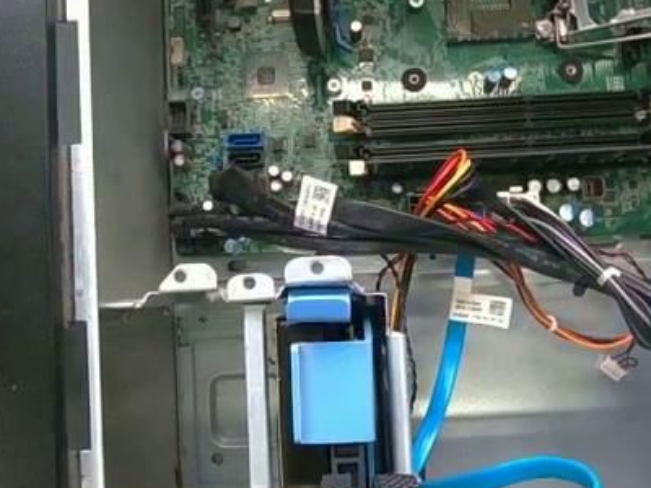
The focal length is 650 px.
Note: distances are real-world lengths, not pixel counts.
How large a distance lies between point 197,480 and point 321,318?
19.2cm

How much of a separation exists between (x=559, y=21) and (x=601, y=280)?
0.140 meters

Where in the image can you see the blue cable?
(524,469)

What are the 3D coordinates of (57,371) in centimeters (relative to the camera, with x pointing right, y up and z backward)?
(-6.5, -3.1, -15.5)

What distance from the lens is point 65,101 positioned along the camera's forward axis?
16.2cm

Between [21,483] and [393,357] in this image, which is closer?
[21,483]

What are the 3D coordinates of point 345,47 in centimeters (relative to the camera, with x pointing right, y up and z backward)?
(1.0, 9.5, -31.5)

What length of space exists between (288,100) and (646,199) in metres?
0.177

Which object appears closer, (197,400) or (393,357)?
(393,357)

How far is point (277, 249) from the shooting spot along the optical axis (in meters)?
0.317

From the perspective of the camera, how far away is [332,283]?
167 mm

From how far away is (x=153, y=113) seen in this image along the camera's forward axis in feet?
0.959

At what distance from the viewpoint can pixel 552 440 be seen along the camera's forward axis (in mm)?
316

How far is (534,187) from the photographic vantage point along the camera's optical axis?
0.971 feet

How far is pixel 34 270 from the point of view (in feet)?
0.508

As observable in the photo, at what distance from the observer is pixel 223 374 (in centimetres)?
32.2

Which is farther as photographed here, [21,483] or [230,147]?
[230,147]

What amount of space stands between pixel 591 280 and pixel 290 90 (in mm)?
163
